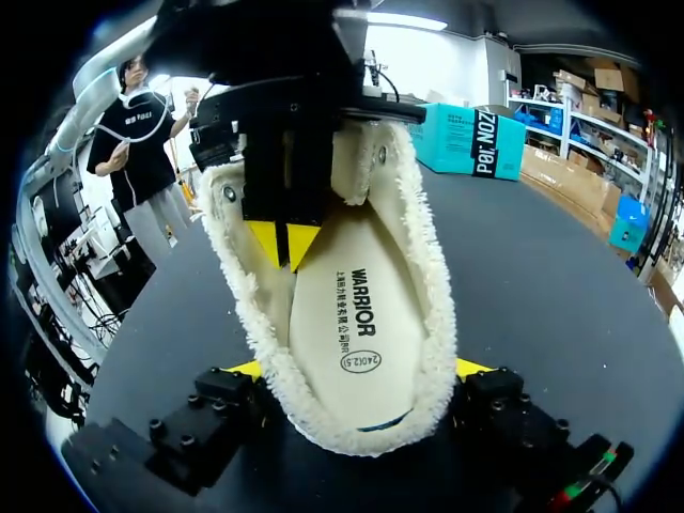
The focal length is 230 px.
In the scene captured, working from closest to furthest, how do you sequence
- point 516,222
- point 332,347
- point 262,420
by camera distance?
point 262,420, point 332,347, point 516,222

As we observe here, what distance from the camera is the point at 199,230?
272 millimetres

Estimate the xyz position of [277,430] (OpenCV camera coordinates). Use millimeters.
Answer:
(-36, 72, 80)

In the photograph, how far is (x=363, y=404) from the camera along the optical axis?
0.074 meters

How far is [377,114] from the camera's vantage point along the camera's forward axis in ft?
0.289

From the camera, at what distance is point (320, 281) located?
132mm

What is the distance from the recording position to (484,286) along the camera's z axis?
0.151 metres

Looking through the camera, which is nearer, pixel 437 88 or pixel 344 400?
pixel 344 400

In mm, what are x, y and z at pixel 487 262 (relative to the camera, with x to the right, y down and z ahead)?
(115, -9, 173)

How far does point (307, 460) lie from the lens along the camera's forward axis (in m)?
0.073

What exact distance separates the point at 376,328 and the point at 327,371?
0.031m

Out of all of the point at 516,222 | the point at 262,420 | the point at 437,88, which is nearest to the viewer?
the point at 262,420

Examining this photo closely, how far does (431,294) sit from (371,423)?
5.2 cm

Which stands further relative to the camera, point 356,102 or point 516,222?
point 516,222

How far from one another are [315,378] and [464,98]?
382.2 cm

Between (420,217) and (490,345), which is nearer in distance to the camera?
(420,217)

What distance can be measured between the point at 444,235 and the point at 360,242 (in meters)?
0.103

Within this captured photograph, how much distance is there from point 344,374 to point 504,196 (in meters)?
0.385

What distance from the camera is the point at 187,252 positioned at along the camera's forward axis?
0.736ft

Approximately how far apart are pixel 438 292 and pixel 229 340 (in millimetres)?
130

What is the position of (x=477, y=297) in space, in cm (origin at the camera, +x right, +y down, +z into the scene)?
(8.6, 1.8, 14.4)

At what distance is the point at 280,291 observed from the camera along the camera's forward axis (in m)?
0.123

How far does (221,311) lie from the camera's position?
0.147 metres
